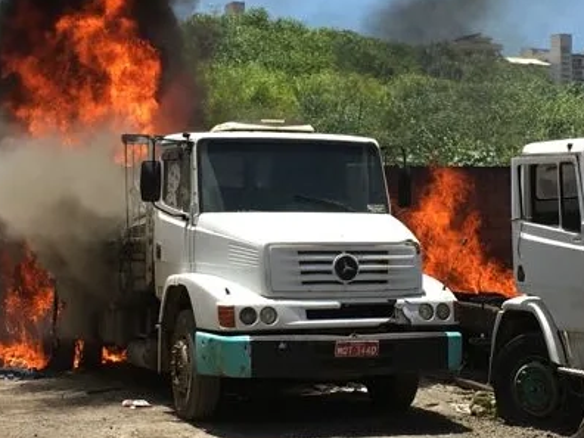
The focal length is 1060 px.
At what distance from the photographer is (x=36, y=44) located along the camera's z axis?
15.5 metres

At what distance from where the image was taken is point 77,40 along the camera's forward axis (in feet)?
49.3

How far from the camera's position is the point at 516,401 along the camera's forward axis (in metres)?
9.32

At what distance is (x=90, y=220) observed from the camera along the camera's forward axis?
12.3 meters

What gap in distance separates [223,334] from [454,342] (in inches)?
81.4

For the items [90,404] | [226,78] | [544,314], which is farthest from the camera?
[226,78]

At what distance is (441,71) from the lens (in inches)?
2062

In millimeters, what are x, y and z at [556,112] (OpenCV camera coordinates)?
(10685, -4288, 42589)

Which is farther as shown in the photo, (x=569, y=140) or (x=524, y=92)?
(x=524, y=92)

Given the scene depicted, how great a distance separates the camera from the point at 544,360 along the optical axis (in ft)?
29.9

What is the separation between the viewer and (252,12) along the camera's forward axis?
60.2m

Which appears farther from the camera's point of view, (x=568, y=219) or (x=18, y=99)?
(x=18, y=99)

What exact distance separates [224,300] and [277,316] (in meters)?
0.47

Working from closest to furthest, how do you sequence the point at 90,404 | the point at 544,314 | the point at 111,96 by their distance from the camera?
1. the point at 544,314
2. the point at 90,404
3. the point at 111,96

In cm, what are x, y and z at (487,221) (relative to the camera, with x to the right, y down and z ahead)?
(309, 5, 1674)

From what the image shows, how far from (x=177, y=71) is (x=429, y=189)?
172 inches

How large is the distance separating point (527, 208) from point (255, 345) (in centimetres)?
278

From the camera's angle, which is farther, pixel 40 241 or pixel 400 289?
pixel 40 241

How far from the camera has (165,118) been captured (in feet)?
48.4

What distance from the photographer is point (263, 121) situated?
11152 millimetres

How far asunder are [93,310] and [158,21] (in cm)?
510

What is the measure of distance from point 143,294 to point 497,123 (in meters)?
29.8

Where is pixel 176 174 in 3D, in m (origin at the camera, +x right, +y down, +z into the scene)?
(-1.13, -0.43, 10.38)
